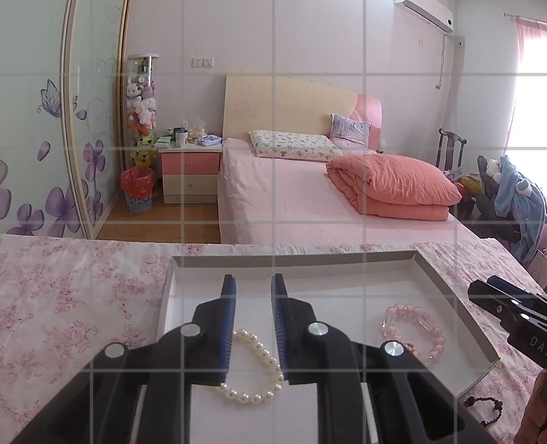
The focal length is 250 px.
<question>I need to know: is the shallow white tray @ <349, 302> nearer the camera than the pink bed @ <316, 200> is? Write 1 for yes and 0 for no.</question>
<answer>1</answer>
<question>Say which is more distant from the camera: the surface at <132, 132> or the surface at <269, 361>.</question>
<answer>The surface at <132, 132>, it's more distant.</answer>
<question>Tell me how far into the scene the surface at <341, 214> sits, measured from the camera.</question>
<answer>114.4 cm, roughly.</answer>
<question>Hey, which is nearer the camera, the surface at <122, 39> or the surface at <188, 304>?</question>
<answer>The nearer one is the surface at <188, 304>.</answer>
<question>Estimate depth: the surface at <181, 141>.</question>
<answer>Around 168.6 cm.</answer>
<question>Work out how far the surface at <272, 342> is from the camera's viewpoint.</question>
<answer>20.9 cm, roughly.</answer>
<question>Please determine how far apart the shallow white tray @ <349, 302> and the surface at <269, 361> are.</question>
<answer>12.2 cm or so.</answer>
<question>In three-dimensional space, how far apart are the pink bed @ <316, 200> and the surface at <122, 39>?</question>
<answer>It's about 192.9 cm.</answer>
